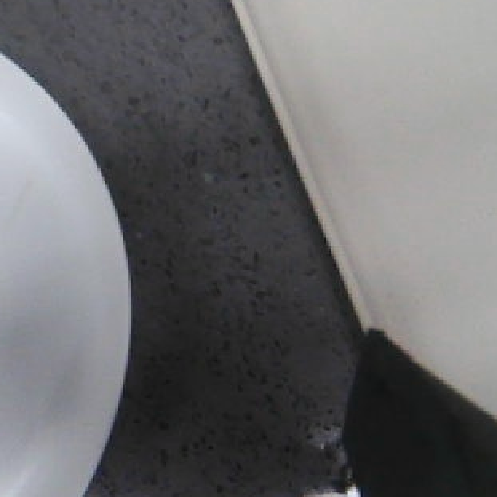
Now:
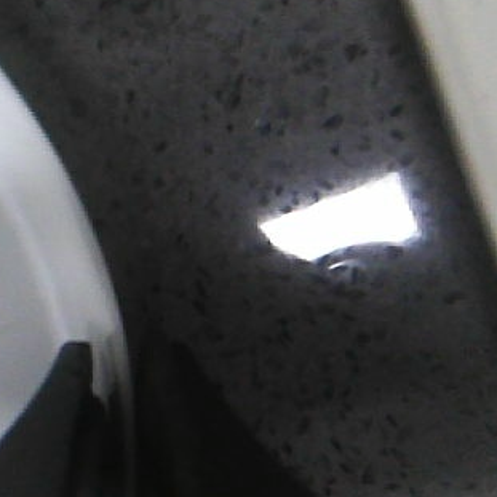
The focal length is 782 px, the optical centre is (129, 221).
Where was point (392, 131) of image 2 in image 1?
[271, 176]
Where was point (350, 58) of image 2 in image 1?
[249, 138]
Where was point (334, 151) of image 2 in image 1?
[241, 185]
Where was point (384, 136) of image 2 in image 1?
[267, 179]
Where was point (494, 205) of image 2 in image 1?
[326, 216]
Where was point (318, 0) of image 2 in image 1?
[232, 110]
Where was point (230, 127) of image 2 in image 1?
[186, 171]
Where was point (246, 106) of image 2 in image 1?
[195, 160]
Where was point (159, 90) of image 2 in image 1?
[149, 150]
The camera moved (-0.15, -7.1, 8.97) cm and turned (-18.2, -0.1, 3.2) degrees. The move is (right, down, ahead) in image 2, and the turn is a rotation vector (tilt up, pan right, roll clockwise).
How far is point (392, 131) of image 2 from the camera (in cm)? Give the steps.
Same point in image 1: (271, 176)
Lens distortion: small
Without the rotation = (271, 176) rotated by (18.2, 0.1, -3.2) degrees = (273, -96)
Disparity in y = -96 − 131 = -227 px
Pixels from centre = -96 − 221 = -317 px
Depth = (focal length × move down − pixels from centre × move ahead) ÷ disparity = (782 × (-7.1) − (-317) × 8.97) ÷ (-227) = (-5552.2 − (-2843.49)) ÷ (-227) = -2708.71 ÷ (-227) = 11.9 cm
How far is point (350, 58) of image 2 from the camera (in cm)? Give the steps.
Same point in image 1: (249, 138)
Lens distortion: small
Without the rotation = (249, 138) rotated by (18.2, 0.1, -3.2) degrees = (249, -139)
Disparity in y = -139 − 58 = -197 px
Pixels from centre = -139 − 221 = -360 px
Depth = (focal length × move down − pixels from centre × move ahead) ÷ disparity = (782 × (-7.1) − (-360) × 8.97) ÷ (-197) = (-5552.2 − (-3229.2)) ÷ (-197) = -2323 ÷ (-197) = 11.8 cm
